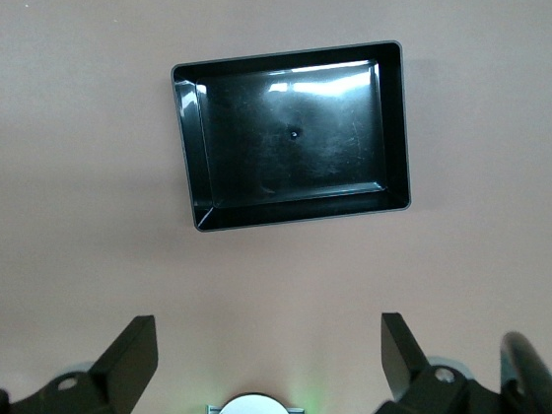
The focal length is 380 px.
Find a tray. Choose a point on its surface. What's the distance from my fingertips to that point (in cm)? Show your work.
Where the fingertips would meet: pixel (269, 319), depth ≈ 16.4 cm
Tray: pixel (295, 135), depth ≈ 64.1 cm
Ahead = object depth - fingertip depth = 64.1 - 16.4 = 47.7 cm
Right of the fingertips ≈ 1.2 cm
Down from the fingertips ≈ -13.6 cm
Distance = sqrt(ahead^2 + right^2 + down^2) = sqrt(47.7^2 + 1.2^2 + (-13.6)^2) = 49.6 cm
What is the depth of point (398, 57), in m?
0.54
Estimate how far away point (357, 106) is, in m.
0.63
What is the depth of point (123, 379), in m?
0.12
